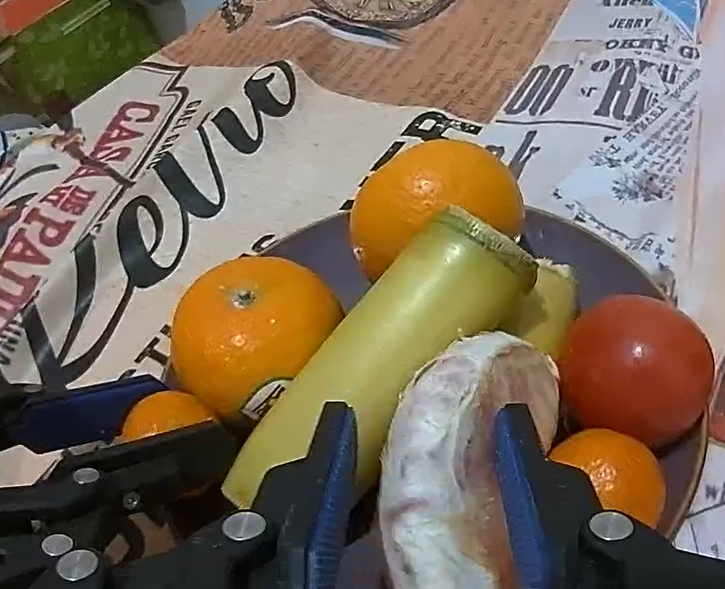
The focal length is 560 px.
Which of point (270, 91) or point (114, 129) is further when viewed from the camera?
point (114, 129)

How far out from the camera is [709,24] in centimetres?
28.7

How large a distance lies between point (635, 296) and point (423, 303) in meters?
0.067

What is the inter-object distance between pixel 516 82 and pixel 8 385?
32.1 cm

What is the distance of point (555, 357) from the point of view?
6.51 inches

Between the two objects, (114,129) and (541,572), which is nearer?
(541,572)

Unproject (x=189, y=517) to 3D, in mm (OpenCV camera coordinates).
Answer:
(-57, 71, 163)

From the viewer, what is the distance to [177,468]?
5.46 inches

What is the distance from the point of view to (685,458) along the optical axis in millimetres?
145

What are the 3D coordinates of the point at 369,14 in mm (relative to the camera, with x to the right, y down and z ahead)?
(2, -219, 398)

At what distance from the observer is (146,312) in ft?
0.869

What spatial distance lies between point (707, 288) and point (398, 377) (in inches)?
5.30

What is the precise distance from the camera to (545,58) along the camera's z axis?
1.095 feet

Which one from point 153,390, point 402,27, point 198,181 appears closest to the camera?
point 153,390

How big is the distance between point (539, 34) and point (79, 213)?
34.0 cm

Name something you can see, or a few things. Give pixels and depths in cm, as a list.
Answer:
- long pale-green fruit [383, 339]: 15.1 cm
- tomato [634, 369]: 14.0 cm
- plate [627, 267]: 20.0 cm
- small orange [163, 413]: 16.2 cm

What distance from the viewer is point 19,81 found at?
1161 mm

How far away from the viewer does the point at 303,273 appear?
19.0cm
